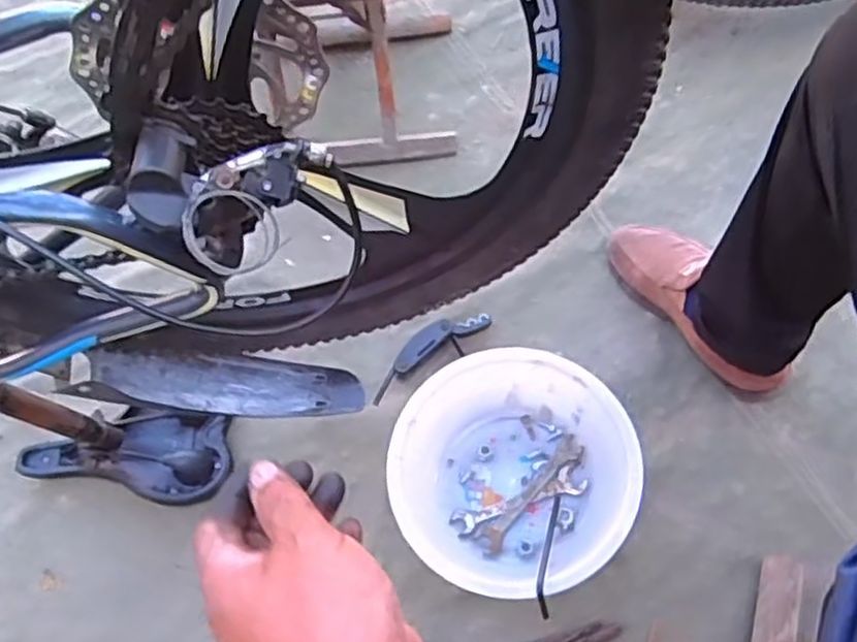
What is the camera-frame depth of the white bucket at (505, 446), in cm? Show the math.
Edges: (386, 472), (643, 472)
Real size across the line of sight ~ 27.0 cm
Size in the image = 643 - 386 = 257 px
Focal length ~ 760 px
Depth = focal length * real size / size in the image = 760 * 27.0 / 257 = 79.8 cm
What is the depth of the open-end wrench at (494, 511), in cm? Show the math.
Edges: (458, 530), (587, 479)
Real size across the line of sight ~ 15.1 cm
Size in the image = sqrt((587 - 458)**2 + (530 - 479)**2) = 139 px
Depth = focal length * real size / size in the image = 760 * 15.1 / 139 = 82.6 cm
